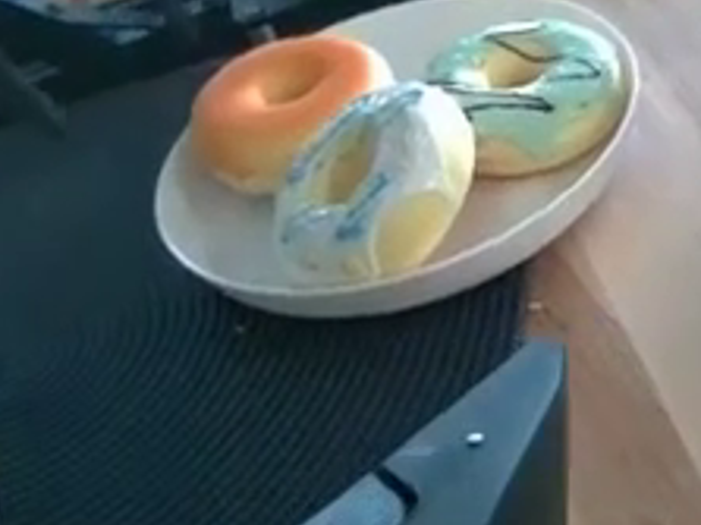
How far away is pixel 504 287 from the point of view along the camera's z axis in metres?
0.353

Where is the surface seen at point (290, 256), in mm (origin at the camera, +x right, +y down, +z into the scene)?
(-18, -2, 360)

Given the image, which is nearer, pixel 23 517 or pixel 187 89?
pixel 23 517

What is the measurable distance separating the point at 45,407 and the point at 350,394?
0.368 ft

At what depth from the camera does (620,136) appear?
380 millimetres

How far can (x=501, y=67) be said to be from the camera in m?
0.395

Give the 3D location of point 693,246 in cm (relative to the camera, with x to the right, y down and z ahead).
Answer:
(11.7, -0.5, 33.7)

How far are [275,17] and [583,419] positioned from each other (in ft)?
1.015

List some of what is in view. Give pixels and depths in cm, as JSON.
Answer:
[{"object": "small white plate", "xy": [284, 290], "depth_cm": 35.5}]

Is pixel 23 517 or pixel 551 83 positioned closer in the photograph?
pixel 23 517

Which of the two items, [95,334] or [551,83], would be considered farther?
[95,334]

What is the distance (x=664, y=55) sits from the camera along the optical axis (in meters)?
0.430

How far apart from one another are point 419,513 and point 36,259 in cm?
41.4

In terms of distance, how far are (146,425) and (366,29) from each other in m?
0.209

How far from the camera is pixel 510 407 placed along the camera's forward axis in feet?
0.286

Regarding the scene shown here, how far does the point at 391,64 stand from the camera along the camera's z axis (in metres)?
0.467

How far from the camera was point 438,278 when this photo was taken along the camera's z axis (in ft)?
1.117

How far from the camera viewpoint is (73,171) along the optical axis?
1.670 feet
